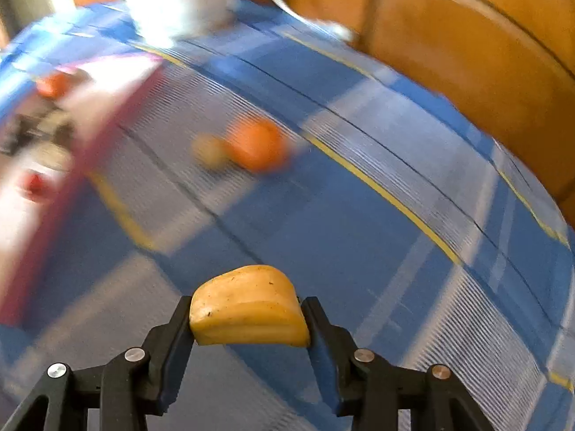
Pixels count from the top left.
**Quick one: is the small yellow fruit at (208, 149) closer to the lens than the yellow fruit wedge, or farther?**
farther

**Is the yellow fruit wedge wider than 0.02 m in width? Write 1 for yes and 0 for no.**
1

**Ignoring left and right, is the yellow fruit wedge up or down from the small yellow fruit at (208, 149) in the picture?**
down

